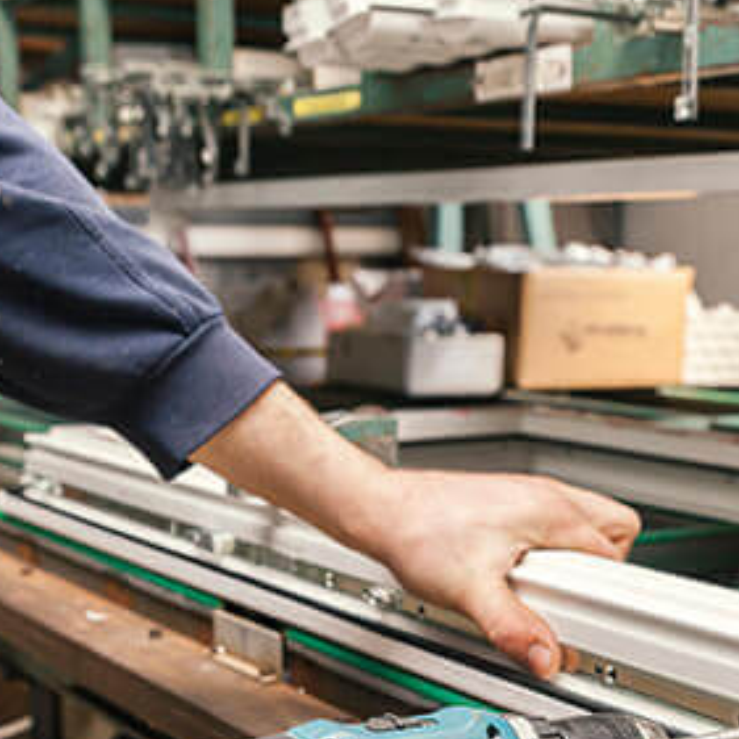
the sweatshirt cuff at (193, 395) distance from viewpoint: 1153 mm
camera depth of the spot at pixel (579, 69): 1192 mm
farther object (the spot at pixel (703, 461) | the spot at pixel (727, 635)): The spot at pixel (703, 461)
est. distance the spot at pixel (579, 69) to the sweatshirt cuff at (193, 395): 272 mm
